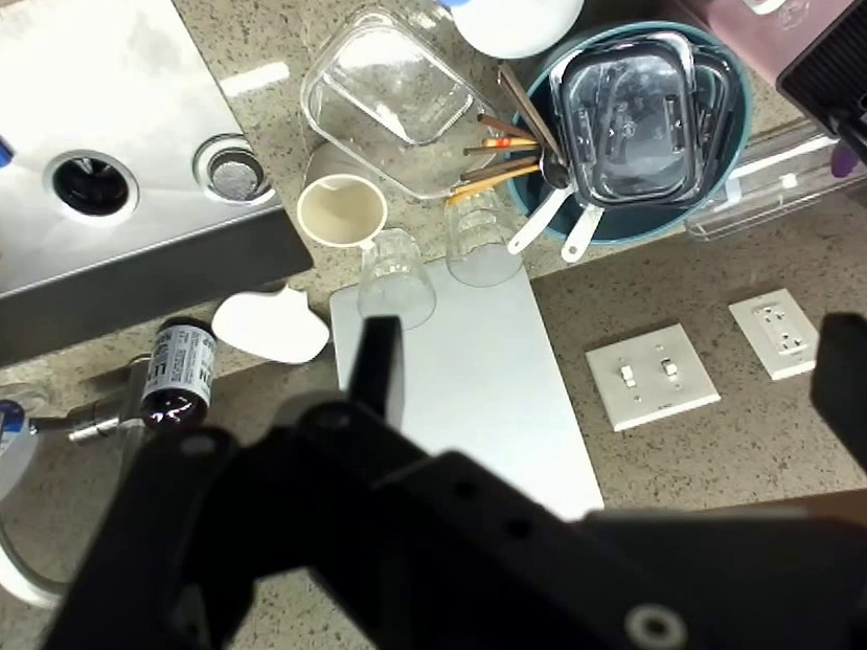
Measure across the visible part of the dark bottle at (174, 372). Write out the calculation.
Actual span ≈ 7.2 cm
Edge pixels: (148, 369), (212, 378)
Span in pixels = √((212 − 148)² + (378 − 369)²) = 65 px
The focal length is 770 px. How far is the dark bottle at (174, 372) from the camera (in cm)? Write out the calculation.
Distance from the camera = focal length × actual span / span in pixels = 770 × 7.2 / 65 = 85.3 cm
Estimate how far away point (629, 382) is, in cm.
84.1
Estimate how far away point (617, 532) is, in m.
0.096
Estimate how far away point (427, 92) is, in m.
0.803
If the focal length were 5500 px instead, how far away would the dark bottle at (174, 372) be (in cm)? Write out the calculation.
Distance from the camera = focal length × actual span / span in pixels = 5500 × 7.2 / 65 = 609.2 cm
